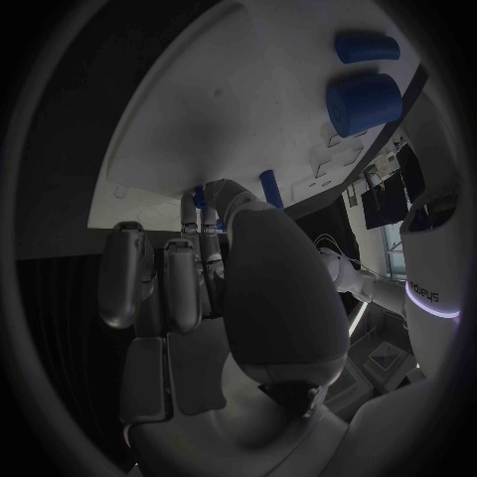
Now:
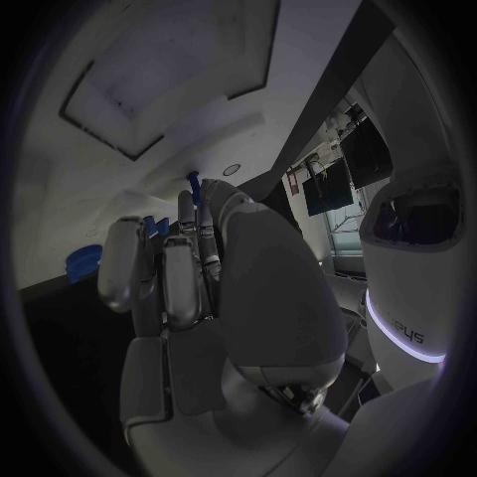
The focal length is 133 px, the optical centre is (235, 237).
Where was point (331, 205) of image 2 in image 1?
[388, 219]
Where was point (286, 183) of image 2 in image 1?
[345, 194]
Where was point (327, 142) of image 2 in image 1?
[384, 154]
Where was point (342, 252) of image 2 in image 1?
[398, 276]
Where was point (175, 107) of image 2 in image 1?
[332, 167]
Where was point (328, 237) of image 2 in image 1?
[385, 255]
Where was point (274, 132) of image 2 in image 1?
[348, 166]
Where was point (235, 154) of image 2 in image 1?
[331, 177]
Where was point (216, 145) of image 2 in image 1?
[328, 174]
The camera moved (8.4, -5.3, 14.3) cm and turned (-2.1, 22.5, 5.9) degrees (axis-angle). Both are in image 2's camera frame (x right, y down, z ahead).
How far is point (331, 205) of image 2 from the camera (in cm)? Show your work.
In image 1: (388, 219)
Lens distortion: too large to triangulate
Depth by eye ≈ 108.1 cm
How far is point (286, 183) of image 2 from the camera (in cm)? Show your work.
In image 1: (345, 194)
Lens distortion: too large to triangulate
Depth by eye ≈ 282.8 cm
